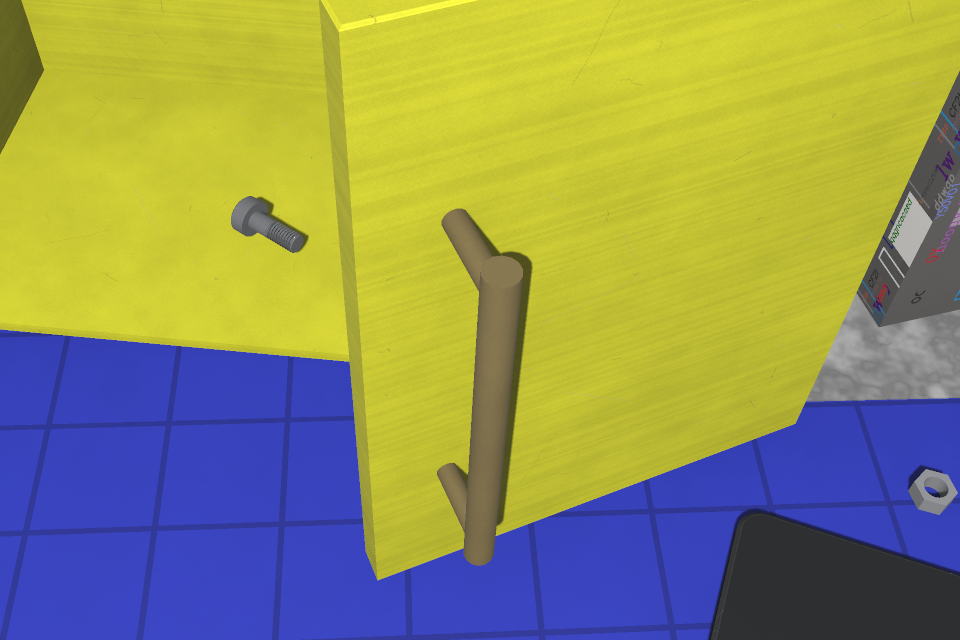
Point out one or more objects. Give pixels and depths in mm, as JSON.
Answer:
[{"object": "bolt", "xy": [259, 222], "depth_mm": 551}]

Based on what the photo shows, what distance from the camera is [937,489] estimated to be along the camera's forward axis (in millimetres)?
492

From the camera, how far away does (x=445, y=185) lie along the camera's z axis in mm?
294

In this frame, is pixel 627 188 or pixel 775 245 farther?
pixel 775 245

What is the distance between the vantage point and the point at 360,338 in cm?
32.8

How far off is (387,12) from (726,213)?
0.15 metres

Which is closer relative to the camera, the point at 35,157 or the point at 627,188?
the point at 627,188

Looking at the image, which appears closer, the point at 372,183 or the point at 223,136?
the point at 372,183

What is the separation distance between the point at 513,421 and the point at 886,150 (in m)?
0.16

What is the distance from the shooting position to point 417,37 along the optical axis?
254 mm

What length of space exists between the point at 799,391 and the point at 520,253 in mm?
205

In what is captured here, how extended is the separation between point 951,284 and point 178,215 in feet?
1.26

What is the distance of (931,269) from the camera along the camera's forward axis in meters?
0.52

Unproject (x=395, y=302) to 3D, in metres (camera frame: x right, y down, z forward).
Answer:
(-0.024, -0.005, 0.322)

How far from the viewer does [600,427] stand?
1.418 ft

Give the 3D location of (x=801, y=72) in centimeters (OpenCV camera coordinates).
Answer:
(9.2, -7.1, 32.0)

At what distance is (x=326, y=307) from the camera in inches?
21.12

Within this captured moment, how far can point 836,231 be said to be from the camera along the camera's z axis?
15.56 inches
